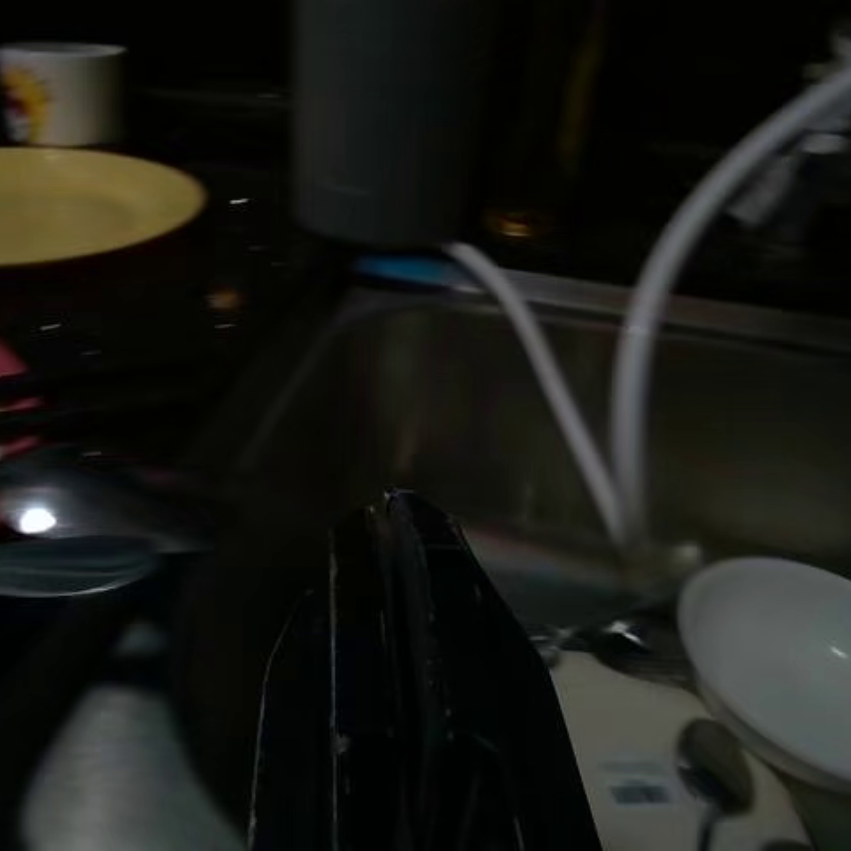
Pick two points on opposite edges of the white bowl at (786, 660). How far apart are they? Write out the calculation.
Physical span ≈ 11.8 cm
Edge pixels: (786, 561), (786, 770)
Span in pixels = 770 - 561 = 209 px
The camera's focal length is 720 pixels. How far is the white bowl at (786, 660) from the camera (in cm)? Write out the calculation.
Distance from the camera = focal length · physical span / span in pixels = 720 · 11.8 / 209 = 40.7 cm
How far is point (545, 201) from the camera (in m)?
0.429
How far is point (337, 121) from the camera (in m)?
0.388
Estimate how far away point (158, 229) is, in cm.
42.1
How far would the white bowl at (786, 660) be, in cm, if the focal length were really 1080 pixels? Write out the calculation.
Distance from the camera = focal length · physical span / span in pixels = 1080 · 11.8 / 209 = 61.0 cm
